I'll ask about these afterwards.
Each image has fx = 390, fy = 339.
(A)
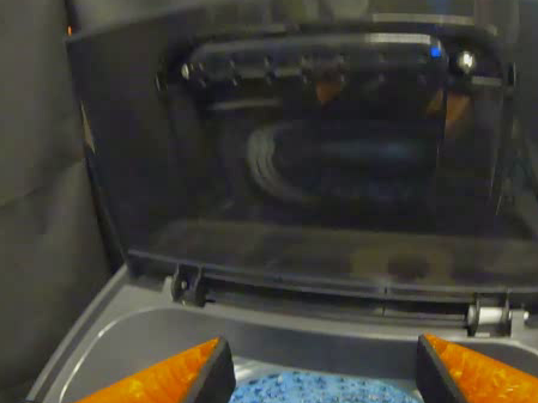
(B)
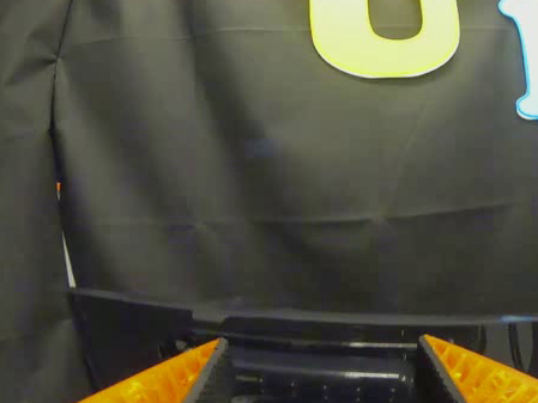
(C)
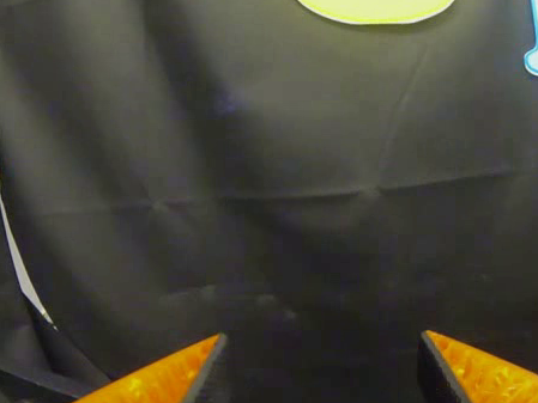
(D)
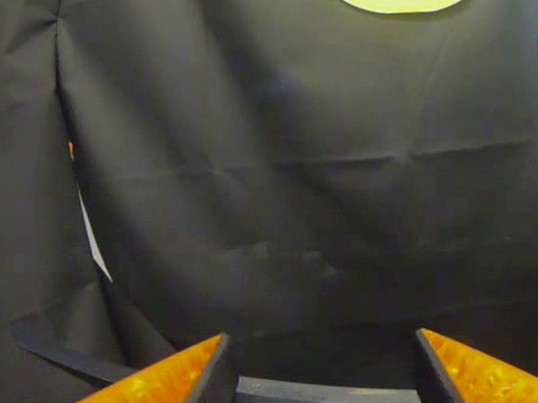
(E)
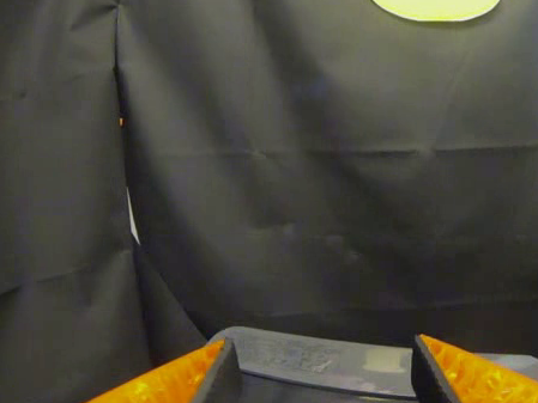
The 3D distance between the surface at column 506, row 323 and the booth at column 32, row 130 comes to 106 cm.
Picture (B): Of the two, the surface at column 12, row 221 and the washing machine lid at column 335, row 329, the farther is the surface at column 12, row 221.
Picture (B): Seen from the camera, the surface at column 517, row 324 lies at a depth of 16 cm.
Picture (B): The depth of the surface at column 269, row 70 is 67 cm.
